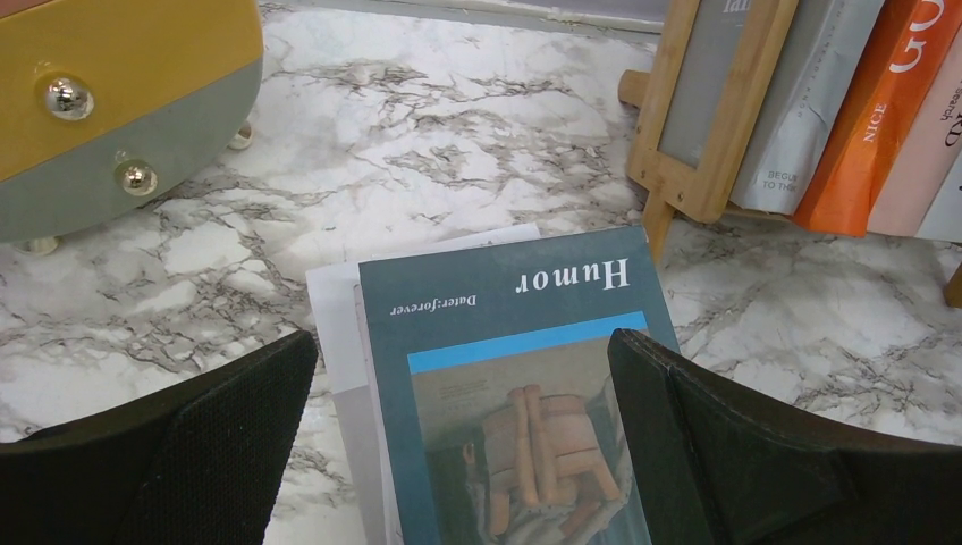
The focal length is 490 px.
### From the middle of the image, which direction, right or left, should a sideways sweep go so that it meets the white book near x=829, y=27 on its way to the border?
Right

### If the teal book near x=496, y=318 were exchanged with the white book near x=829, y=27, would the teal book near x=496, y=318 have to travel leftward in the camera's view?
No

